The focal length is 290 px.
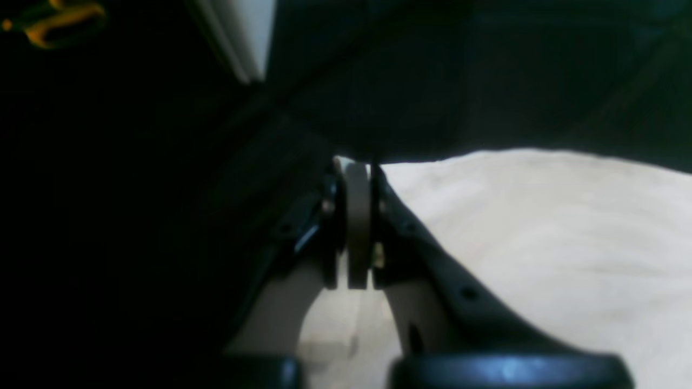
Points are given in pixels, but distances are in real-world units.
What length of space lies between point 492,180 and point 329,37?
0.608ft

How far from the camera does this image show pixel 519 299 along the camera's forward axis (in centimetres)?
22.4

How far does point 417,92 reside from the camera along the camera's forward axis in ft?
0.81

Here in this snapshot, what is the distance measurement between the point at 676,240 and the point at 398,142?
0.23 m

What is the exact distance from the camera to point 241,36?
203mm

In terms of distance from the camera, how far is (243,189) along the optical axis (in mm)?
242

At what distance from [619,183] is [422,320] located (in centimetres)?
26.1

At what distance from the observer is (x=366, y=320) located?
0.22 metres

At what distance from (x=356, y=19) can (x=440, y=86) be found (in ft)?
0.32

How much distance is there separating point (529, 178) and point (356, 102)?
0.505ft

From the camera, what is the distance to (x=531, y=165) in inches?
9.36

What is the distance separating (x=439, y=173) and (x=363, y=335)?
14.0 cm

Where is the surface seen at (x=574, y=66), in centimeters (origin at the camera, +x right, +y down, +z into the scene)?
(19.1, -11.2, 24.9)

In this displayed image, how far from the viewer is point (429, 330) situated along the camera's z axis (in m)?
0.07

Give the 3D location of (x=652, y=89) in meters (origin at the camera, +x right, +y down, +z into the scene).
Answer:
(0.257, -0.092, 0.246)

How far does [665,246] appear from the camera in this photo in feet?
0.75

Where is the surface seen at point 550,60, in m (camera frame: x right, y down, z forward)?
(0.171, -0.118, 0.250)

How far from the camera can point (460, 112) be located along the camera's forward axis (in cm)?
24.5
